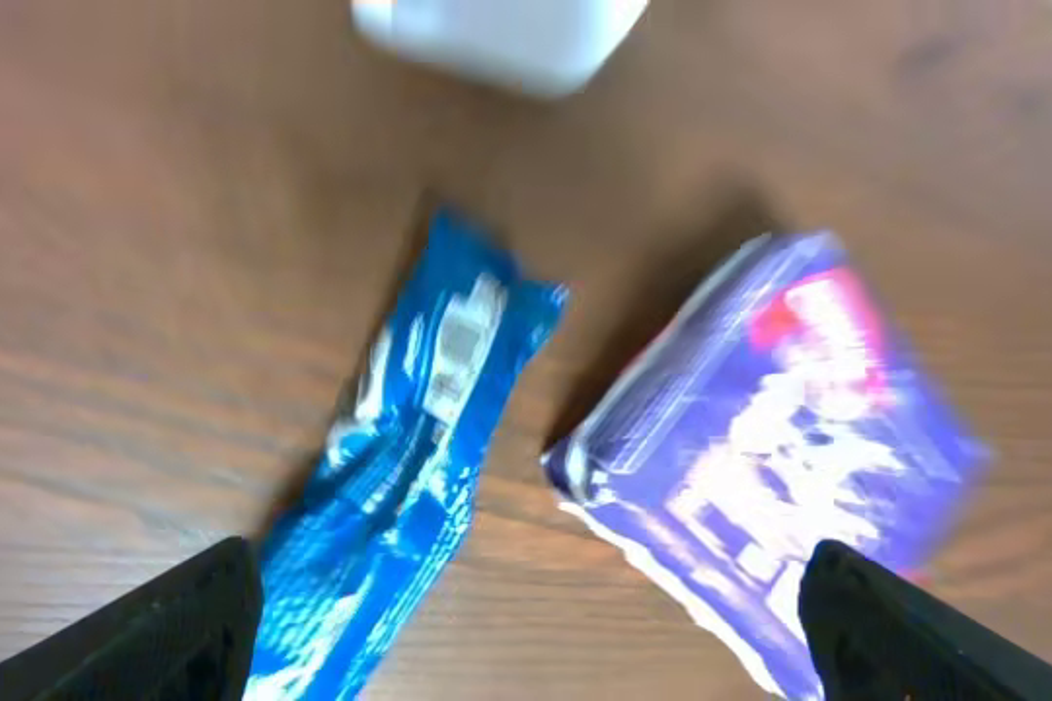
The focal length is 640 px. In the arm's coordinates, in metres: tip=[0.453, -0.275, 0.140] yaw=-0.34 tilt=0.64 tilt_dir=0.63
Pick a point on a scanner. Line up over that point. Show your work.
Scanner: at (505, 30)
Spot straight below the gripper: (383, 478)
Gap right in the picture: about 0.032 m
Gap up in the picture: about 0.146 m
Picture right, in the arm's axes = (cos(yaw), sin(yaw)) = (cos(-0.34), sin(-0.34)) = (0.943, -0.333)
Picture up, in the arm's axes = (-sin(yaw), cos(yaw)) = (0.333, 0.943)
Move = gap right * picture right + gap up * picture up = 0.032 * (0.943, -0.333) + 0.146 * (0.333, 0.943) = (0.079, 0.127) m
Target = tip + move = (0.453, -0.275) + (0.079, 0.127) = (0.532, -0.148) m
Length of the move = sqrt(0.079^2 + 0.127^2) = 0.150 m
Lined up before the move (within 0.02 m)? 0.150 >= 0.02, so no
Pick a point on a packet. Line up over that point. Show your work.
Packet: at (417, 448)
Spot straight below the gripper: (383, 478)
Gap right in the picture: about 0.009 m
Gap up in the picture: about 0.010 m
Picture right, in the arm's axes = (cos(yaw), sin(yaw)) = (cos(-0.34), sin(-0.34)) = (0.943, -0.333)
Picture up, in the arm's axes = (-sin(yaw), cos(yaw)) = (0.333, 0.943)
Move = gap right * picture right + gap up * picture up = 0.009 * (0.943, -0.333) + 0.010 * (0.333, 0.943) = (0.012, 0.006) m
Target = tip + move = (0.453, -0.275) + (0.012, 0.006) = (0.465, -0.269) m
Length of the move = sqrt(0.012^2 + 0.006^2) = 0.013 m
Lined up before the move (within 0.02 m)? 0.013 < 0.02, so yes
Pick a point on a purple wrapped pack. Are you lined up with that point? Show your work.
Purple wrapped pack: at (778, 448)
Spot straight below the gripper: (383, 478)
Gap right in the picture: about 0.127 m
Gap up in the picture: about 0.009 m
Picture right, in the arm's axes = (cos(yaw), sin(yaw)) = (cos(-0.34), sin(-0.34)) = (0.943, -0.333)
Picture up, in the arm's axes = (-sin(yaw), cos(yaw)) = (0.333, 0.943)
Move = gap right * picture right + gap up * picture up = 0.127 * (0.943, -0.333) + 0.009 * (0.333, 0.943) = (0.123, -0.034) m
Target = tip + move = (0.453, -0.275) + (0.123, -0.034) = (0.576, -0.309) m
Length of the move = sqrt(0.123^2 + (-0.034)^2) = 0.128 m
Lined up (within 0.02 m)? 0.128 >= 0.02, so no
